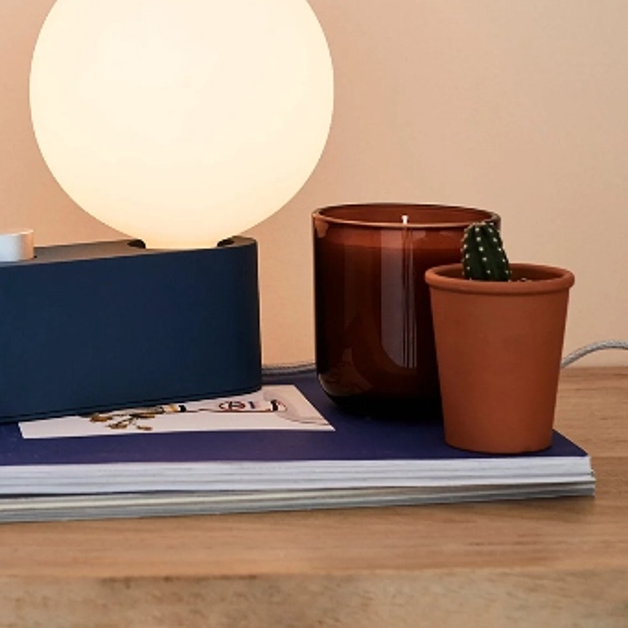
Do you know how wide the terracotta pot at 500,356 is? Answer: That'd be about 56 mm.
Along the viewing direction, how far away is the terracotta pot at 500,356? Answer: 908 mm, roughly.
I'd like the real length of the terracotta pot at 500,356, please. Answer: Roughly 85 mm at its longest.
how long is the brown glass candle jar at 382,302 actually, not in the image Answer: About 103 mm.
